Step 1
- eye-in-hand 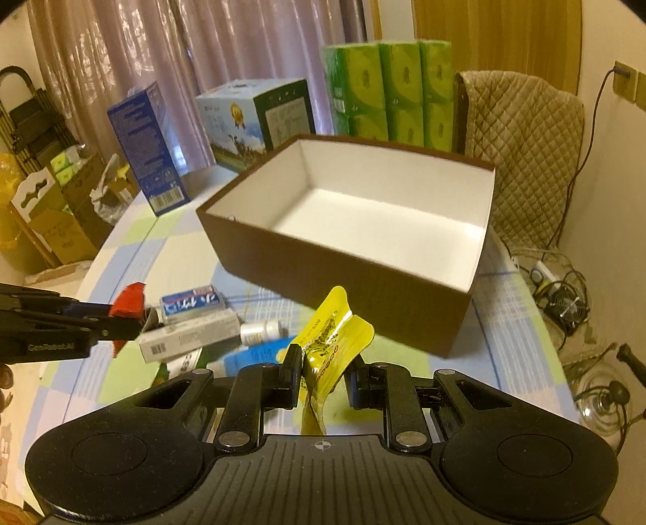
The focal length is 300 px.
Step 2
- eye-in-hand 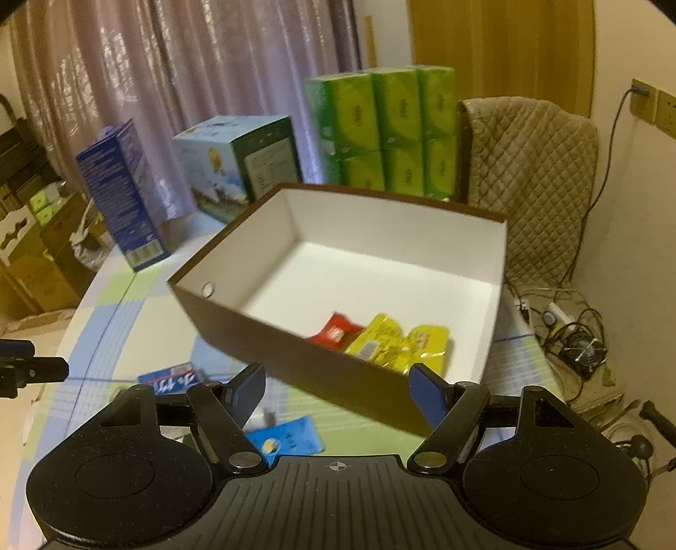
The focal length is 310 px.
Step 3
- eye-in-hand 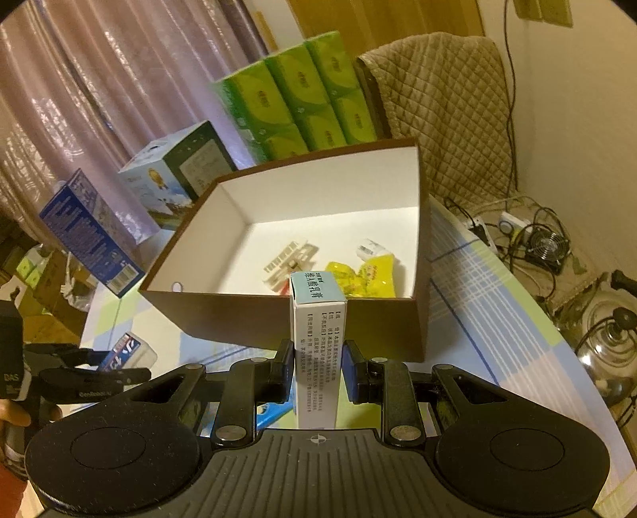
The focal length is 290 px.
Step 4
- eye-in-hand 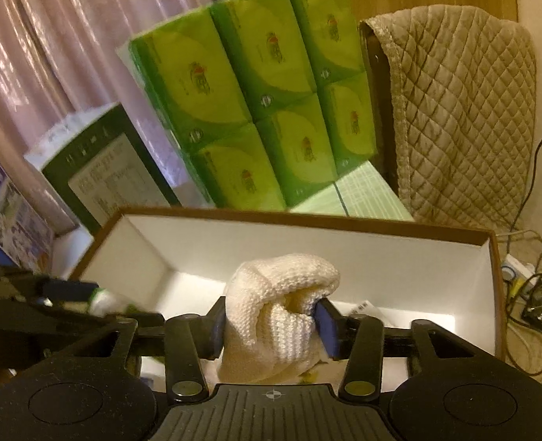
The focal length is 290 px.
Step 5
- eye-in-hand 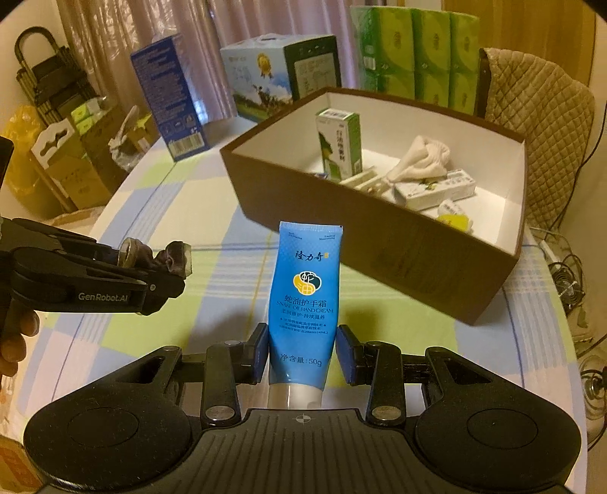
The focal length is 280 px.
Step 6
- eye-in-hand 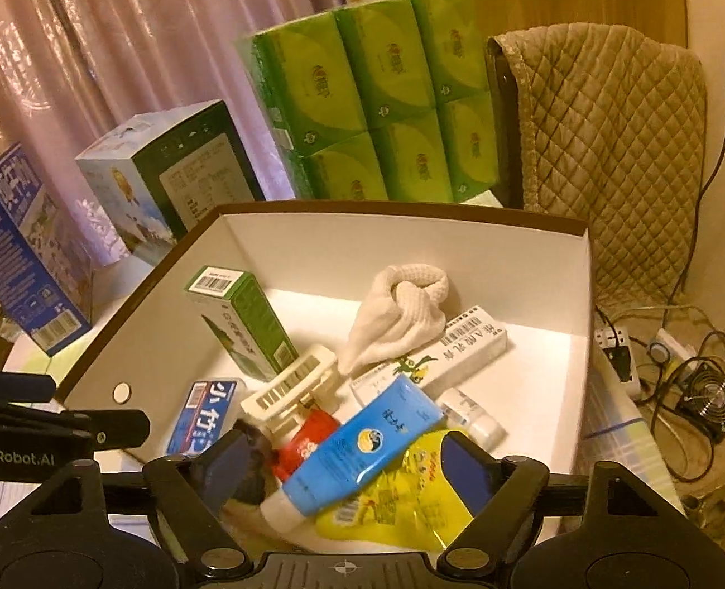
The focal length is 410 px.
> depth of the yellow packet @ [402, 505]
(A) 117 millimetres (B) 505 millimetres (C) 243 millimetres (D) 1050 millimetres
(C) 243 millimetres
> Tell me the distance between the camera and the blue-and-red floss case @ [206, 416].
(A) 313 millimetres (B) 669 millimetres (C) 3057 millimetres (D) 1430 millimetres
(A) 313 millimetres
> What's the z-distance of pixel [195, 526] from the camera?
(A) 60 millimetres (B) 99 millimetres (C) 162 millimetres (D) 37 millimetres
(A) 60 millimetres
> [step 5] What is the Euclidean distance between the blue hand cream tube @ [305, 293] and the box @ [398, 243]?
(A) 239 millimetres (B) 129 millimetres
(B) 129 millimetres
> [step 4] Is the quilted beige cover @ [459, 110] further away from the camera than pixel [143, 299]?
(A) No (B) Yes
(B) Yes
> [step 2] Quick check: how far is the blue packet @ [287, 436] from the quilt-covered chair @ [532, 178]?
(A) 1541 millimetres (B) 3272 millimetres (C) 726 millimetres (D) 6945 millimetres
(C) 726 millimetres
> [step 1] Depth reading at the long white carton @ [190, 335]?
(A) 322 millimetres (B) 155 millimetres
(A) 322 millimetres
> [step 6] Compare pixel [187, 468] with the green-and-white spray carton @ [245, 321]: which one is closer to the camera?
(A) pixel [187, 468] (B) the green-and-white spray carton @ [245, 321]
(A) pixel [187, 468]
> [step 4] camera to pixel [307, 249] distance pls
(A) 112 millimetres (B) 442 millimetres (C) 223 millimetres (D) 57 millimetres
(C) 223 millimetres
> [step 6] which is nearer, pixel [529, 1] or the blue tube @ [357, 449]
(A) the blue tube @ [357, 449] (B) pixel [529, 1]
(A) the blue tube @ [357, 449]
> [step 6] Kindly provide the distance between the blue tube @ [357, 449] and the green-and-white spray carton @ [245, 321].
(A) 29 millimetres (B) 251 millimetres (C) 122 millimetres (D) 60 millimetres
(C) 122 millimetres
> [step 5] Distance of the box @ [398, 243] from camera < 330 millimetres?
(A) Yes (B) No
(A) Yes
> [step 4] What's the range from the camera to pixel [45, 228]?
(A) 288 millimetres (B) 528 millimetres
(B) 528 millimetres
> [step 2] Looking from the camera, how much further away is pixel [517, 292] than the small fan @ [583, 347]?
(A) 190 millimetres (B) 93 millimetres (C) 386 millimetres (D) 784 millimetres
(A) 190 millimetres
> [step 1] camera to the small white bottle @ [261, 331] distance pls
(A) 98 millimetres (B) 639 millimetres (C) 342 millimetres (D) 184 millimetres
(C) 342 millimetres
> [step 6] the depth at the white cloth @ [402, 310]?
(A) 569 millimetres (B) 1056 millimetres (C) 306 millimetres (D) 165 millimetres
(C) 306 millimetres
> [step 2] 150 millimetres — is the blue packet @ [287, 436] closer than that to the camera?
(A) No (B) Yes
(A) No
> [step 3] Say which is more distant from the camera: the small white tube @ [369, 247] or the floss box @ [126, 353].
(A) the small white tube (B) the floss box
(A) the small white tube
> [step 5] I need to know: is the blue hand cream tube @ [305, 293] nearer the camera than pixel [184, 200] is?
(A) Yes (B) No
(A) Yes
